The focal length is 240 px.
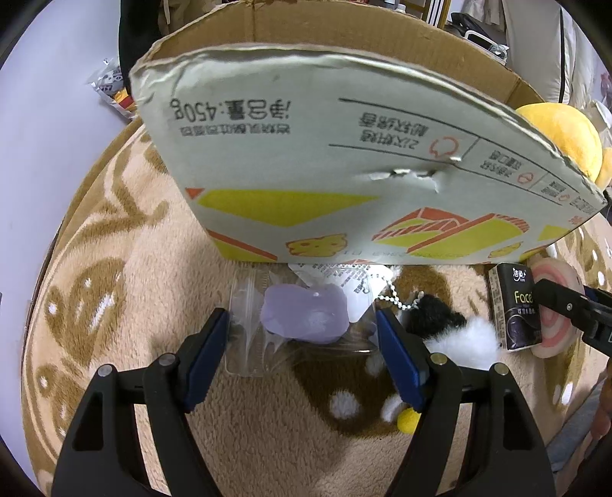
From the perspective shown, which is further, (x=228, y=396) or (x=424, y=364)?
(x=228, y=396)

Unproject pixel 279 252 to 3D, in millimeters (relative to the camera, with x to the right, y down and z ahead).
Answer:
(-11, 1, 114)

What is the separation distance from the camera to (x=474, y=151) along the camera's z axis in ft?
0.149

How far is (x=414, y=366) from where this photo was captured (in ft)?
0.217

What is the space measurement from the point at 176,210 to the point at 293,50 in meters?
0.153

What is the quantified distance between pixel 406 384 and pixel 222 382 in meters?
0.091

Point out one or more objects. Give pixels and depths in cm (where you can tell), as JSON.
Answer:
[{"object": "cardboard box", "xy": [344, 171], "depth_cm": 5.9}, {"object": "clear bag", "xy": [306, 314]}, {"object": "snack wrapper", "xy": [110, 88]}, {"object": "black tissue pack", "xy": [516, 306]}, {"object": "small yellow pompom", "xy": [407, 421], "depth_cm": 9.2}, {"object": "black-and-white fluffy keychain", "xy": [456, 328], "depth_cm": 9.0}]

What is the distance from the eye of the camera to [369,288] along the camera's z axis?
0.421 ft

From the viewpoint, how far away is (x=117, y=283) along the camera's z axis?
0.127 metres

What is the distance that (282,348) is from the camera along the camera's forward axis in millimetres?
112

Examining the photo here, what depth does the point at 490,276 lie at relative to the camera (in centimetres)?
13.5

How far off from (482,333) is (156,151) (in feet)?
0.965

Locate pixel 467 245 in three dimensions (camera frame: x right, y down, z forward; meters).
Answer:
(0.090, -0.002, 0.106)

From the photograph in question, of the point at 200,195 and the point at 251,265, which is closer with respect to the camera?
the point at 200,195

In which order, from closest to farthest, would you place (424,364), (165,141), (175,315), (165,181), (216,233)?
(165,141) < (424,364) < (216,233) < (175,315) < (165,181)

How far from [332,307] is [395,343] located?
0.118ft

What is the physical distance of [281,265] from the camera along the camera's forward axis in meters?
0.132

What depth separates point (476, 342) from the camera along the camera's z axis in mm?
84
